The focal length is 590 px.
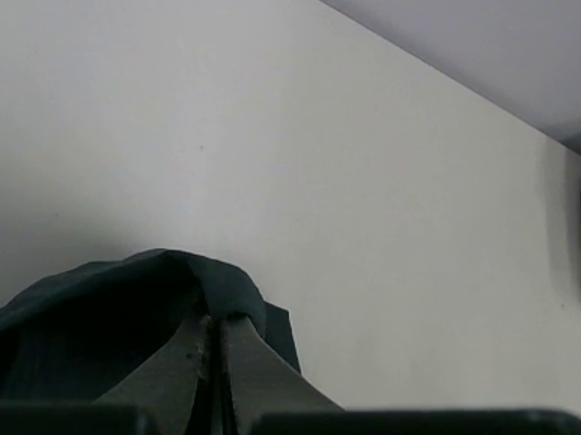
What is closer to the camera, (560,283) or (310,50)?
(310,50)

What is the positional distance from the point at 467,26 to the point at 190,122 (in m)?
0.340

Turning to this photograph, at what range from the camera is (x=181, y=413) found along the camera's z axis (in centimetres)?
7.3

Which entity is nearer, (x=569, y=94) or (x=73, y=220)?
(x=73, y=220)

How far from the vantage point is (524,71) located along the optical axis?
2.380 feet

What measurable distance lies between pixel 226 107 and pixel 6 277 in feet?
0.827

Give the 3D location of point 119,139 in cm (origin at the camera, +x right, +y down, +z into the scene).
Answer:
(-14.3, -6.6, 48.2)

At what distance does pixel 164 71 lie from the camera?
20.58 inches

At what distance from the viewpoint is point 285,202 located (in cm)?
55.9

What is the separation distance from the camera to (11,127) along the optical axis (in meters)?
0.434

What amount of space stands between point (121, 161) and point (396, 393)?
33.7 cm

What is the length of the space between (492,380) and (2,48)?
57.8 cm

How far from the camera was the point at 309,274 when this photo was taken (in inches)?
21.80

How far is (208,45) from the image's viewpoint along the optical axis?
0.557 meters

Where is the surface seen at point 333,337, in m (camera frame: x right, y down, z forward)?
(0.038, 0.111, 0.550)

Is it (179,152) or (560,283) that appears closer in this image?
(179,152)

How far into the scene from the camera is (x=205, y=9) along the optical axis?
0.565 meters

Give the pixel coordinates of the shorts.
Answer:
[82,328]
